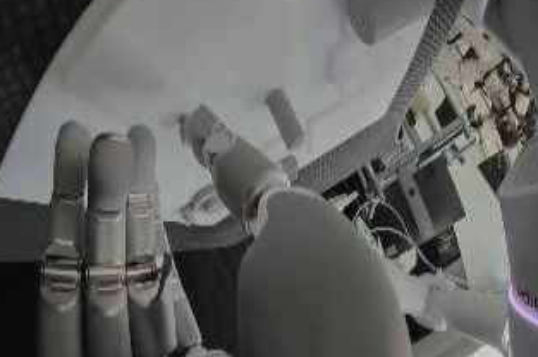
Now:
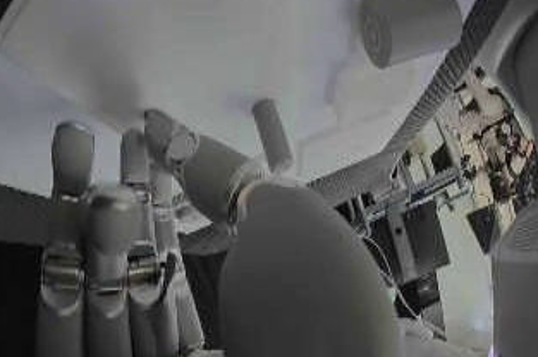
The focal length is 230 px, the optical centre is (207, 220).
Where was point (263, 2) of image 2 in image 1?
[269, 12]
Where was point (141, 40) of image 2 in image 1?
[177, 58]
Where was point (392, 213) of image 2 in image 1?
[404, 175]
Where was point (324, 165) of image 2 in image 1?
[331, 138]
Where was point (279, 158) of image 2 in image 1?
[293, 138]
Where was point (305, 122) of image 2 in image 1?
[310, 102]
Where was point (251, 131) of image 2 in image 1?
[267, 118]
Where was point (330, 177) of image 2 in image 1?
[340, 147]
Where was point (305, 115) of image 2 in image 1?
[310, 96]
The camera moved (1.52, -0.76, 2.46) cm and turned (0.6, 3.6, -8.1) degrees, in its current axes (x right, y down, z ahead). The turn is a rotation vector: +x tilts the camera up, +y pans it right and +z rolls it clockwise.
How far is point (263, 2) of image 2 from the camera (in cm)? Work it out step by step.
Same point in image 1: (269, 12)
Lens distortion: too large to triangulate
Estimated depth: about 8.3 cm
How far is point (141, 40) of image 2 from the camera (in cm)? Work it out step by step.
Same point in image 1: (177, 58)
Lens distortion: too large to triangulate
Estimated depth: about 8.4 cm
